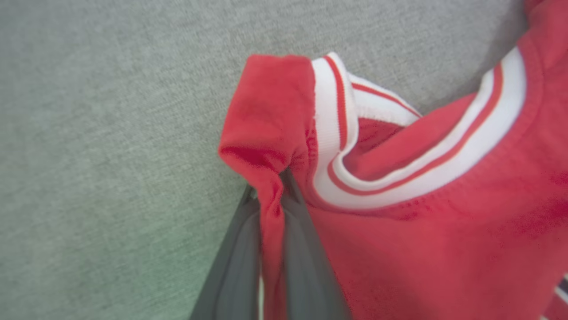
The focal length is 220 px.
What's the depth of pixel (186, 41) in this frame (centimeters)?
roughly 10.6 cm
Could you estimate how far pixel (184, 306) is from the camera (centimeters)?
roughly 9.7 cm
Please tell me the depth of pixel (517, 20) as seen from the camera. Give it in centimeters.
roughly 11.9 cm
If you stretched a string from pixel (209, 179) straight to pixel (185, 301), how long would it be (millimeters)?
roughly 56 mm
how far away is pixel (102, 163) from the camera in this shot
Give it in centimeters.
roughly 9.9 cm
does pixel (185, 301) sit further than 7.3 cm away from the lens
yes
